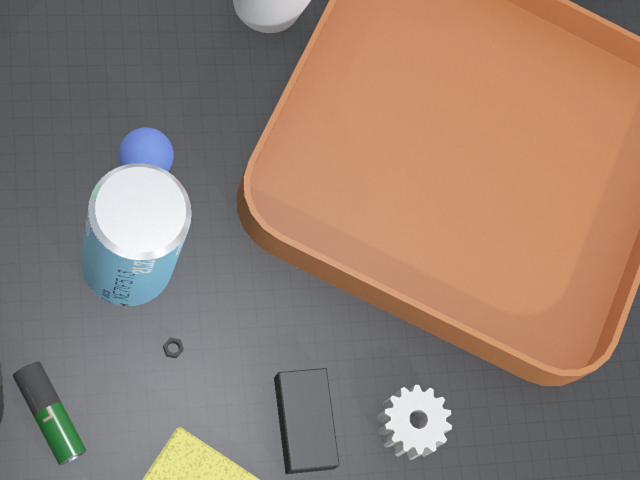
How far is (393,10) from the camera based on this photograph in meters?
1.084

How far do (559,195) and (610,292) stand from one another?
0.282 feet

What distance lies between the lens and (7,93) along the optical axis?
99.8 cm

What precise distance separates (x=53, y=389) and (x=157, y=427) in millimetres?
78

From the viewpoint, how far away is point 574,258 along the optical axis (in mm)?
1050

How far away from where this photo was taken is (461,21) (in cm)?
109.4

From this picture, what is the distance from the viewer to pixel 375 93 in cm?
105.8

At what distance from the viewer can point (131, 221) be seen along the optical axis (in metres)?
0.860

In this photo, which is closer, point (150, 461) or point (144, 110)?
point (150, 461)

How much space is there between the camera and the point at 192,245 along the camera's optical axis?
3.254ft

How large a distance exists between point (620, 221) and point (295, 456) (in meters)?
0.331

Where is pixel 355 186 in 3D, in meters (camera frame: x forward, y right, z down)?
(1.030, 0.027, -0.041)

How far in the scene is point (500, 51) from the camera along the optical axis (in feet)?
3.587

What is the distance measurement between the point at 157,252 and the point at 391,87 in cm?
28.9

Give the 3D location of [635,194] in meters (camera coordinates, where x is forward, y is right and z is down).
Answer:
(1.079, 0.253, -0.036)

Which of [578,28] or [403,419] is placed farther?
[578,28]
